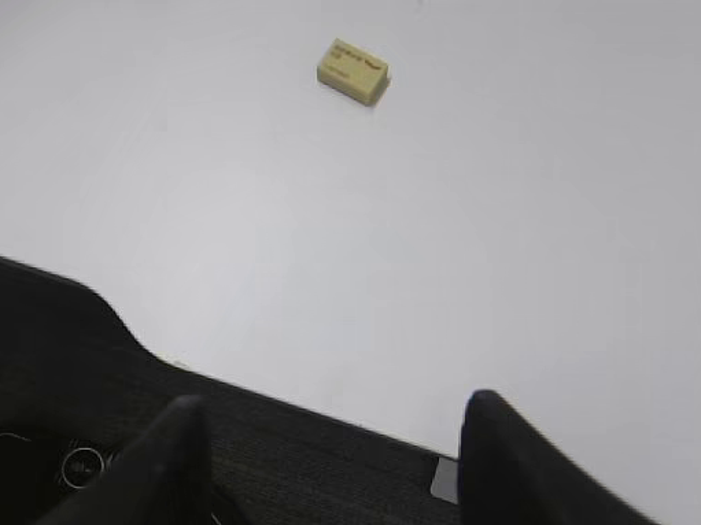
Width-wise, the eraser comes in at 2 centimeters.
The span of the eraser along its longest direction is 3 centimeters.
